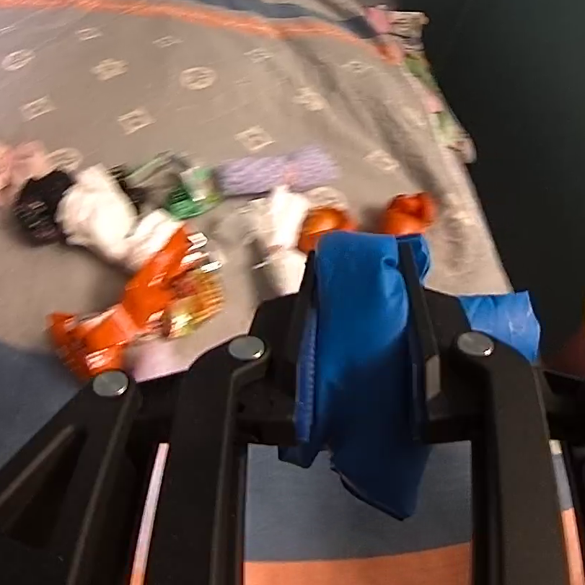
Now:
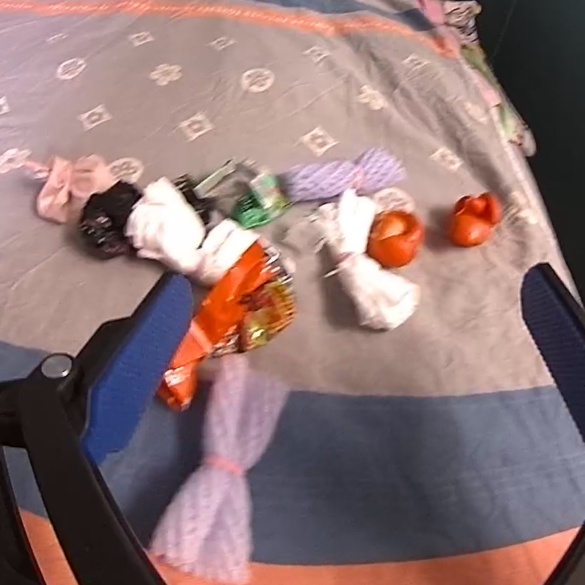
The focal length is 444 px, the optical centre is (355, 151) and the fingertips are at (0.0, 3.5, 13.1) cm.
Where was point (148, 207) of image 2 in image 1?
[81, 193]
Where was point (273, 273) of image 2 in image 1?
[196, 261]
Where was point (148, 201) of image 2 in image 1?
[82, 187]
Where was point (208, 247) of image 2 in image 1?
[138, 236]
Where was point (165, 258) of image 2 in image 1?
[95, 244]
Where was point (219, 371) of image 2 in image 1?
[142, 357]
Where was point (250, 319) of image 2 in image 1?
[177, 307]
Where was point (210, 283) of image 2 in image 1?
[137, 269]
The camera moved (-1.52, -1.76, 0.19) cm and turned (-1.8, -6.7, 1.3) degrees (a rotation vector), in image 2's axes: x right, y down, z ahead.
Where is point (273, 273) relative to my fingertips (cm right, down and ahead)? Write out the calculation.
Match in image 1: (196, 261)
Lens distortion: large, but it has little effect on this depth
Without the rotation = (196, 261) rotated by (1.8, 6.7, -1.3) degrees = (256, 246)
Shift in y = 246 - 273 = -27 px
Pixels from centre = 246 - 151 = 95 px
Depth = (focal length × move down - pixels from centre × move ahead) / shift = (444 × (-1.76) - 95 × 0.19) / (-27) = (-781.44 - 18.05) / (-27) = -799.49 / (-27) = 29.6 cm
Right of the camera ≈ -5.7 cm
Down from the camera ≈ 8.4 cm
From the fingertips = (right, down, depth) - fingertips = (-5.7, 8.4, 29.6) - (0.0, 3.5, 13.1) = (-5.7, 4.9, 16.5) cm
Between the fingers? no
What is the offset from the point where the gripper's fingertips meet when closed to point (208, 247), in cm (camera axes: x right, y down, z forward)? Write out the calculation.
Match in image 1: (138, 236)
Lens distortion: too large to triangulate
Estimated depth ≈ 35.1 cm
Right of the camera ≈ -12.3 cm
Down from the camera ≈ 8.0 cm
From the fingertips = (right, down, depth) - fingertips = (-12.3, 8.0, 35.1) - (0.0, 3.5, 13.1) = (-12.3, 4.5, 22.0) cm
Between the fingers? no
